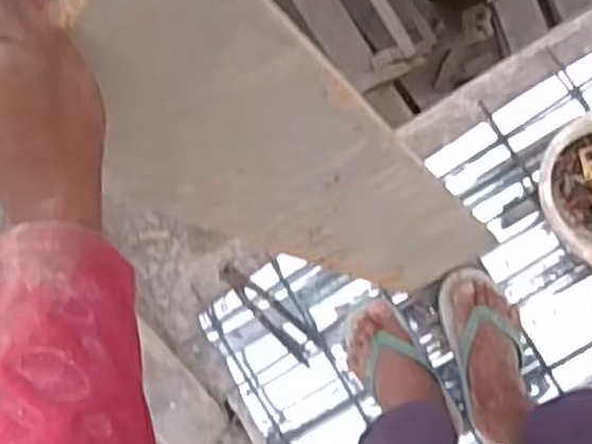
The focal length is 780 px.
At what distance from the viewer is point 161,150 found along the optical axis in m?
0.49

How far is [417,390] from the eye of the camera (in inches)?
49.39

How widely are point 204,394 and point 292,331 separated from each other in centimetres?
18.3

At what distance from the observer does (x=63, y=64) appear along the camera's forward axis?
13.46 inches

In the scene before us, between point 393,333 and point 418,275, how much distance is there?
0.15 metres

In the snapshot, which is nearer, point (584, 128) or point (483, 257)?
point (584, 128)

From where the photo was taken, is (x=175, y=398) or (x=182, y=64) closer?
(x=182, y=64)

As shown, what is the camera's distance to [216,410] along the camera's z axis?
52.59 inches

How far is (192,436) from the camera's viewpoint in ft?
4.34

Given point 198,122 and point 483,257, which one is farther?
point 483,257

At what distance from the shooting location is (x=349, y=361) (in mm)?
1289

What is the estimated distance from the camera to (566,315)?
4.135 ft

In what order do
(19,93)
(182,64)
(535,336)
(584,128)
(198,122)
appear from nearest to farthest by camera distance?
1. (19,93)
2. (182,64)
3. (198,122)
4. (584,128)
5. (535,336)

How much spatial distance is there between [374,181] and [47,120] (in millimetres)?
427

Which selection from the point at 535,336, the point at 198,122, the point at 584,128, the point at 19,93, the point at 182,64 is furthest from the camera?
the point at 535,336

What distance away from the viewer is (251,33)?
1.462 ft

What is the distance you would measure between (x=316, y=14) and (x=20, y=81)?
207.6 centimetres

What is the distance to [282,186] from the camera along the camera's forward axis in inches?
25.51

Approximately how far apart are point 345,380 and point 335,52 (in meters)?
1.34

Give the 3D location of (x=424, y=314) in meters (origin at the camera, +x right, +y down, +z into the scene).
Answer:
(0.213, 0.154, 1.322)

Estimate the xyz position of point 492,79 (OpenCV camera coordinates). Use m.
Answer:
(0.319, -0.234, 1.291)

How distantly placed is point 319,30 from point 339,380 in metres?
1.33

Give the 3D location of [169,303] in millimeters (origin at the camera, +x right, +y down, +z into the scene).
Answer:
(-223, 143, 1354)
